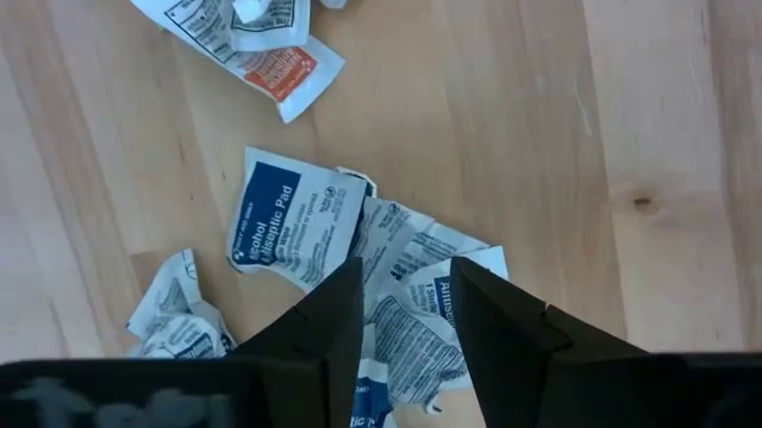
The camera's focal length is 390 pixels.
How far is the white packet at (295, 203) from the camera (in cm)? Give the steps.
True span ≈ 3.8 cm
Opposite edges: (276, 272), (307, 163)
Apparent span = √((307 − 276)² + (272 − 163)²) = 113 px
Distance from the camera = focal length × true span / apparent span = 390 × 3.8 / 113 = 13.1 cm
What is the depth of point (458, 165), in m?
0.13
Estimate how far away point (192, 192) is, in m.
0.14
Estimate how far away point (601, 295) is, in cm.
12.6
